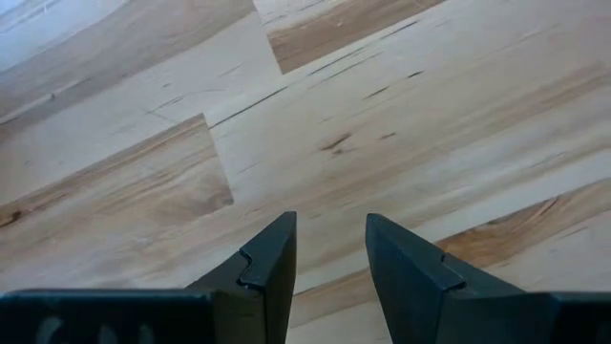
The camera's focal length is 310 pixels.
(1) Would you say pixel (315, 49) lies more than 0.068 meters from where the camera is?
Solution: yes
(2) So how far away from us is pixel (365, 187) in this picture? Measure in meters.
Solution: 0.124
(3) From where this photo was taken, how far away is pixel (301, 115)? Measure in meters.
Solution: 0.130
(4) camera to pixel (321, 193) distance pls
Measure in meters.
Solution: 0.126
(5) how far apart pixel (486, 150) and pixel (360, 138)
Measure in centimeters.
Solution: 4.8
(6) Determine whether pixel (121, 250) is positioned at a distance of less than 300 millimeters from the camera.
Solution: yes
